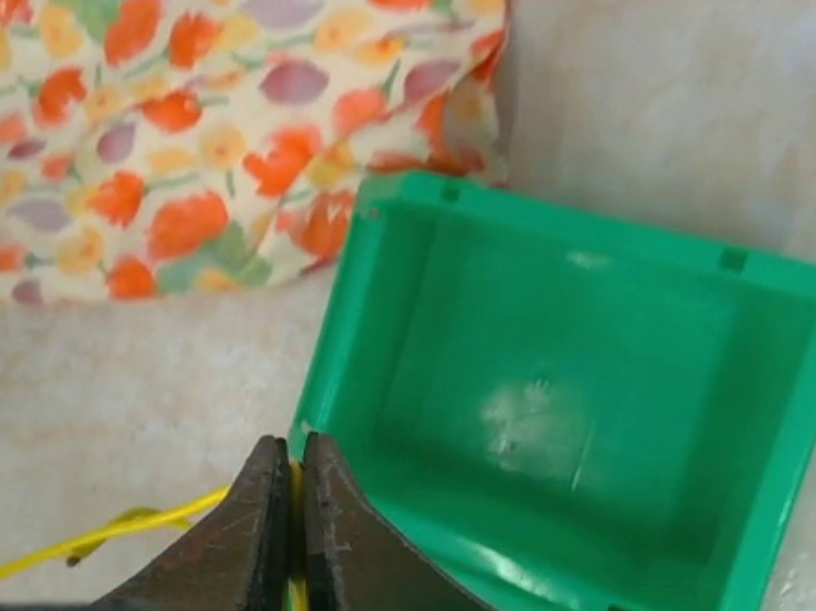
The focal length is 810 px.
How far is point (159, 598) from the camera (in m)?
0.076
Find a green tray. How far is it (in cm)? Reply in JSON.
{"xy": [576, 364], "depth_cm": 32.5}
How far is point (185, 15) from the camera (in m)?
0.396
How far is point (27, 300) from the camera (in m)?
0.438
